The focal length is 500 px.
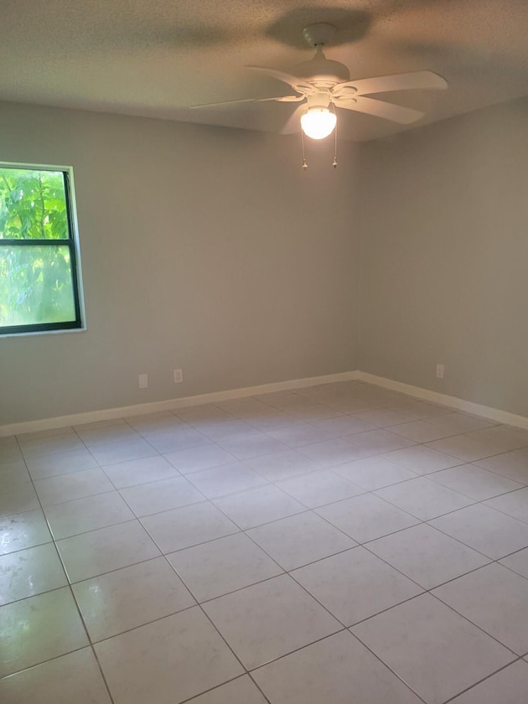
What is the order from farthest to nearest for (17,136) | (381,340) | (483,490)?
(381,340), (17,136), (483,490)

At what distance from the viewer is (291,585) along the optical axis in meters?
1.94

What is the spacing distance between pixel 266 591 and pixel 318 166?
382cm

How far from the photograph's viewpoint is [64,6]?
212cm

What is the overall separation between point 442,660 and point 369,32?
2.63 meters

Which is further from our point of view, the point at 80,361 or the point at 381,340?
the point at 381,340

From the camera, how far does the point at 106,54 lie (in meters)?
2.62

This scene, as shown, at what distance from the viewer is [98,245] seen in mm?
3781

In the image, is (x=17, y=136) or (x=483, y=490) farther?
(x=17, y=136)

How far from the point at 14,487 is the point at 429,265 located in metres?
3.53

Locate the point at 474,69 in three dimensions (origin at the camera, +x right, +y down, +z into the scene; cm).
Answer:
(122, -163, 291)

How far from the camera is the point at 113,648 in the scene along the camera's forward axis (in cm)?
165

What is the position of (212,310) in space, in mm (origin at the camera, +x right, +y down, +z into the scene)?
(-444, -357, 4313)

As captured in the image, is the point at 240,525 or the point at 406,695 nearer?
the point at 406,695

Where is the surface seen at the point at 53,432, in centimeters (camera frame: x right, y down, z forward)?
(-157, 60, 372)

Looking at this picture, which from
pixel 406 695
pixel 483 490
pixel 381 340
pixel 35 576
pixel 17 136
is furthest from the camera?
pixel 381 340

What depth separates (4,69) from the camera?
110 inches

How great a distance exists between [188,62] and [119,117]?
120cm

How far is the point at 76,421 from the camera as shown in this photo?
12.8ft

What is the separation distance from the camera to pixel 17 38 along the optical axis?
2.41 meters

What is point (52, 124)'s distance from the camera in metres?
3.51

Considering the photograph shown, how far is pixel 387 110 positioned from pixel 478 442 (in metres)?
2.20

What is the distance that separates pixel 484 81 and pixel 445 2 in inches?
46.7
